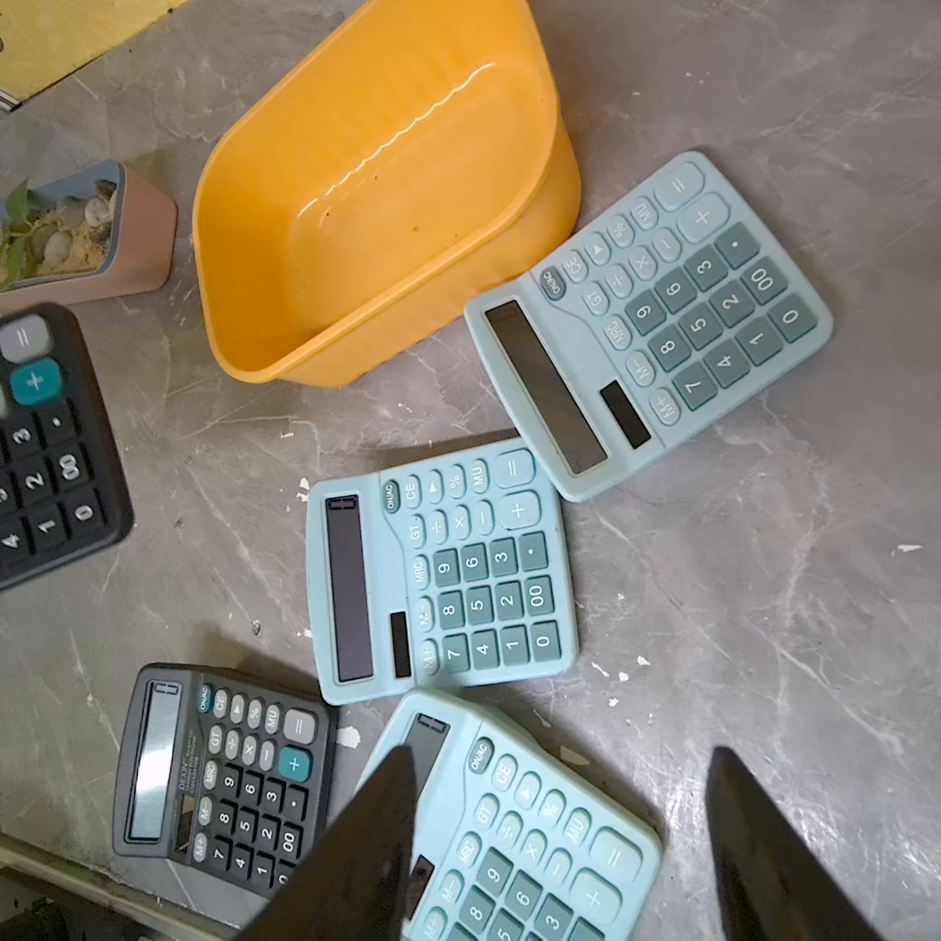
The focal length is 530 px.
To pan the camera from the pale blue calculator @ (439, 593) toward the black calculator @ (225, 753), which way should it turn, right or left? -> left
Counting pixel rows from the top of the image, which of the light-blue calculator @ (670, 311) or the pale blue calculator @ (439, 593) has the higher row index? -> the pale blue calculator
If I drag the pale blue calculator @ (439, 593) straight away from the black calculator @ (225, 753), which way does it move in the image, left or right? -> right
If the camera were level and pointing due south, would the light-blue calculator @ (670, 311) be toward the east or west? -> west
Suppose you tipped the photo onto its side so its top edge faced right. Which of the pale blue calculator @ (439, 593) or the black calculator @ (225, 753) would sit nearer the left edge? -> the black calculator
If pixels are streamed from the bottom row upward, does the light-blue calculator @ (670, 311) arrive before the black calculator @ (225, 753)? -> no
